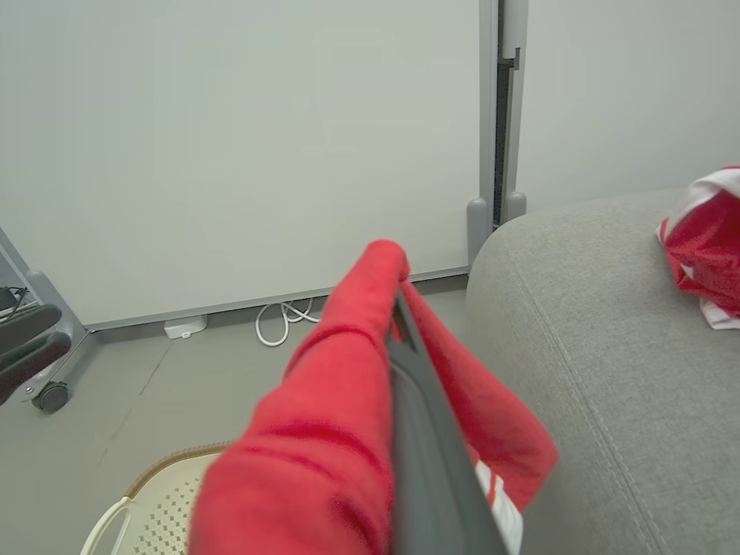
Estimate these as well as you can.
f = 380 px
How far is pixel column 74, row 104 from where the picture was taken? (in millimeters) 631 millimeters
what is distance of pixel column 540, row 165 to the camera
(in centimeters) 72.9 centimeters
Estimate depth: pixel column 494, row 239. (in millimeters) 488 millimeters
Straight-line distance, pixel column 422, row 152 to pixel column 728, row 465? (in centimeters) 62.0 centimeters
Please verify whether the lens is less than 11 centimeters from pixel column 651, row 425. no
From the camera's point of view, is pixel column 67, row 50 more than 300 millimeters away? yes
